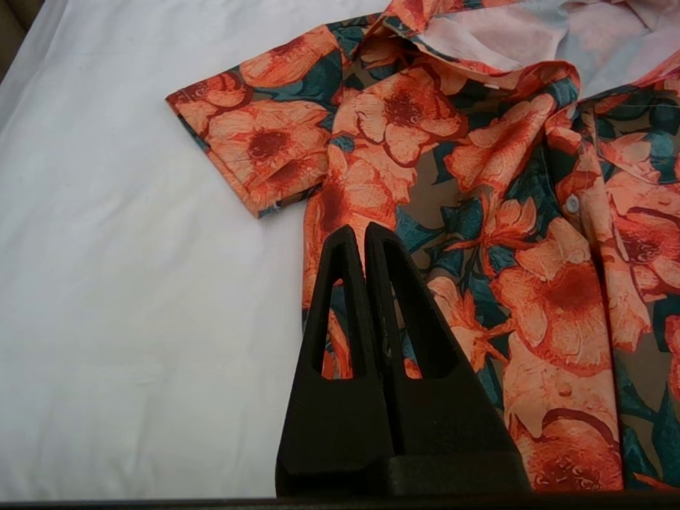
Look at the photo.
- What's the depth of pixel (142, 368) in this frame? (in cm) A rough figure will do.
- 31 centimetres.
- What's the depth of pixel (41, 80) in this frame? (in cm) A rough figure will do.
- 42 centimetres.
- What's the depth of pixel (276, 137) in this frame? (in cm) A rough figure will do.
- 37 centimetres.
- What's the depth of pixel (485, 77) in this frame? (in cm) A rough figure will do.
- 37 centimetres.
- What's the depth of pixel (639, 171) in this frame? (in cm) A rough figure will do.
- 39 centimetres.
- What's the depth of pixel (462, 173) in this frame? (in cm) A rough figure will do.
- 38 centimetres.
